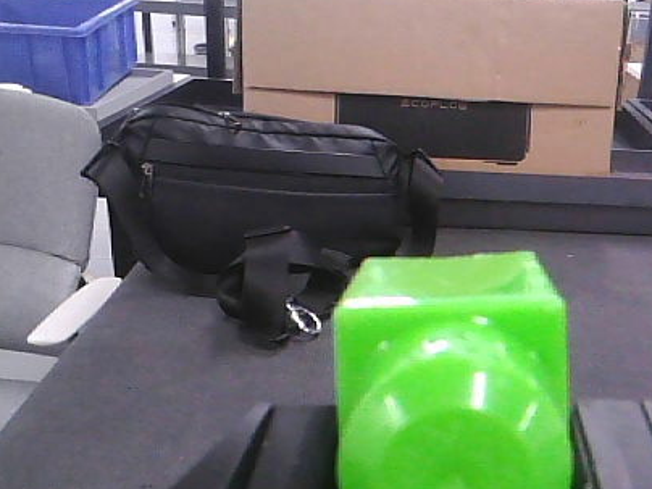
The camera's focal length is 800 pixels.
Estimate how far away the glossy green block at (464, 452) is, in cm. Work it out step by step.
Physical size ≈ 2.6 cm
Opposite edges: (335, 455), (573, 450)
Size in the image = √((573 - 335)² + (455 - 450)²) = 238 px
Distance from the camera = focal length · physical size / size in the image = 800 · 2.6 / 238 = 8.7 cm
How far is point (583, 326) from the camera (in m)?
0.76
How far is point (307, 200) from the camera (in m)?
0.81
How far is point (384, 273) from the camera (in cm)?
10.6
